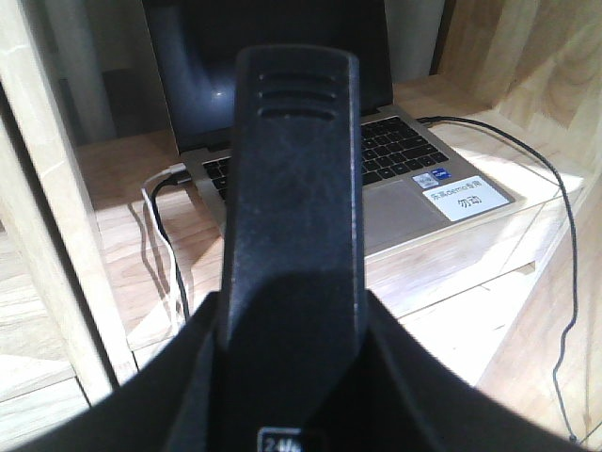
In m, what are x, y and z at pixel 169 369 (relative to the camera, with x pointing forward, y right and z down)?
(0.080, -0.020, 0.029)

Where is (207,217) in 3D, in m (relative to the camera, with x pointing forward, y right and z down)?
(0.488, -0.085, 0.015)

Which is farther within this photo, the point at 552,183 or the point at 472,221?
the point at 552,183

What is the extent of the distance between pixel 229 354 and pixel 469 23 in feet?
2.395

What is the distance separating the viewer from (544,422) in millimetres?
852

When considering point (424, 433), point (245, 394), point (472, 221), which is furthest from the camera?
point (472, 221)

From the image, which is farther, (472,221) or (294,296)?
(472,221)

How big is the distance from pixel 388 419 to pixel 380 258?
1.244ft

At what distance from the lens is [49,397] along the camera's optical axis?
368 millimetres

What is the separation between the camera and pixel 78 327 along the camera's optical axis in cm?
33.6

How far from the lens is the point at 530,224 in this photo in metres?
0.574

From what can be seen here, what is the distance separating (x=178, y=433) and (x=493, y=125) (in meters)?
0.682

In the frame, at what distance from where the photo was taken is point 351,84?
4.43 inches

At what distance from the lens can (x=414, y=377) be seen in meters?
0.082

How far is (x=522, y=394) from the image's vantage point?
872 millimetres

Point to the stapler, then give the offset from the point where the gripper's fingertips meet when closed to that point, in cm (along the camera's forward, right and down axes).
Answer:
[293,217], offset (-1.8, 0.1, -2.7)

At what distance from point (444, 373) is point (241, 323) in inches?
1.58

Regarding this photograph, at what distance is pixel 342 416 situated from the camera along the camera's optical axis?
0.091 metres
